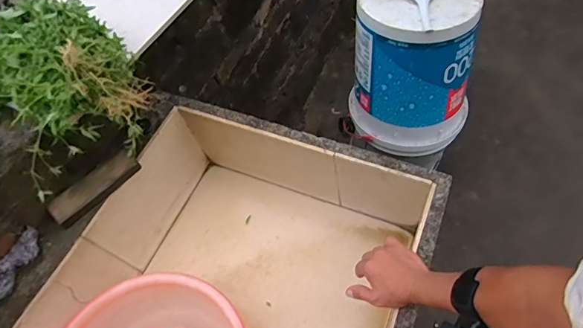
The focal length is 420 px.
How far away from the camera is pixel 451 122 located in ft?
3.239

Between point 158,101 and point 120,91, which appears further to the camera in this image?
point 158,101

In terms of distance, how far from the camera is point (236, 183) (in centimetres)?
96.1

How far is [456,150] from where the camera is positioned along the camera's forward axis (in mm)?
1486

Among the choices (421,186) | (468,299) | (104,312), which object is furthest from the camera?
(104,312)

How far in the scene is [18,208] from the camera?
701mm

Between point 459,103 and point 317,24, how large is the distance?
2.619 feet

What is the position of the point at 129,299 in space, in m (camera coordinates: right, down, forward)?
(-0.272, 0.229, 0.767)

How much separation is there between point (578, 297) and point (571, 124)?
4.549ft

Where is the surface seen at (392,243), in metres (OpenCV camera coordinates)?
(0.151, 0.118, 0.618)

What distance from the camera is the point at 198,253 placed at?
88.7 cm

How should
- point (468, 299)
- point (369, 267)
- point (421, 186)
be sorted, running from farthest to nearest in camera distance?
1. point (421, 186)
2. point (369, 267)
3. point (468, 299)

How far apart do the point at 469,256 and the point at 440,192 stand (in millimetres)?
729

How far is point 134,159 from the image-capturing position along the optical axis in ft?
2.502

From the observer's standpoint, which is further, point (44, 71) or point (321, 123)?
point (321, 123)

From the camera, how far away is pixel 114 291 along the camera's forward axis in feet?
2.483

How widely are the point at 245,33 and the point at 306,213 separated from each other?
53.3 cm

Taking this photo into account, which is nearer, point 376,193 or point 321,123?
point 376,193

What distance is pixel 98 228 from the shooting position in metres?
0.750

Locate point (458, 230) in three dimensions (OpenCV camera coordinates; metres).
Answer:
(0.538, 0.215, 1.306)

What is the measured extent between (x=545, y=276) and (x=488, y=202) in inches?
41.98

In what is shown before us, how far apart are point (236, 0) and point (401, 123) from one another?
50.4cm

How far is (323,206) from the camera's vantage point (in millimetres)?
891
